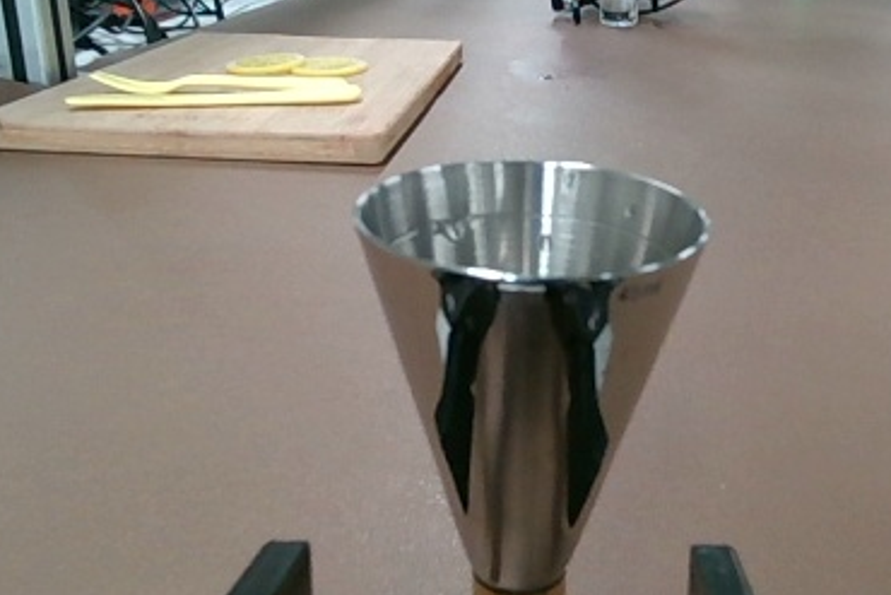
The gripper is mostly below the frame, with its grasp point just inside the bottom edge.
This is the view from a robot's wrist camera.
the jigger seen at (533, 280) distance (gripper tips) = 0.084 m
